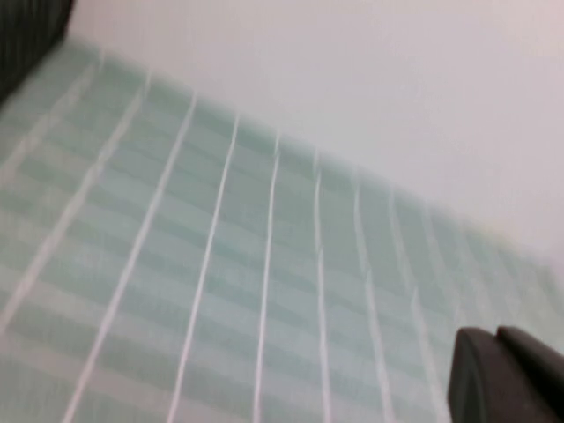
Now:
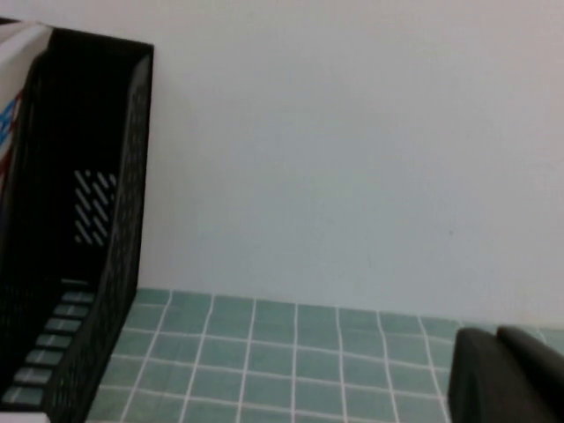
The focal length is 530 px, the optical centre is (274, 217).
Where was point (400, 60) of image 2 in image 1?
out of view
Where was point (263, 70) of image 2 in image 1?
out of view
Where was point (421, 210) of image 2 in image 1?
[392, 62]
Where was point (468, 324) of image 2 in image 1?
[391, 201]
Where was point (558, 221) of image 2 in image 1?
[508, 116]
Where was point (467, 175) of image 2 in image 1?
[447, 38]
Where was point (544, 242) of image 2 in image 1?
[488, 135]
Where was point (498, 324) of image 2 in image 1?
[417, 209]
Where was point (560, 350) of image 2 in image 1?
[466, 243]
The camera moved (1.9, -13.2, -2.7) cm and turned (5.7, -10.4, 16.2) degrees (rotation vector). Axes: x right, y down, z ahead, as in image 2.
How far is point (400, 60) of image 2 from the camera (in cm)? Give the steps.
Same point in image 1: out of view, so can't triangulate
Depth by eye ≈ 46.9 cm
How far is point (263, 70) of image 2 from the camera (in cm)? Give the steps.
Same point in image 1: out of view, so can't triangulate
Depth by eye ≈ 47.7 cm
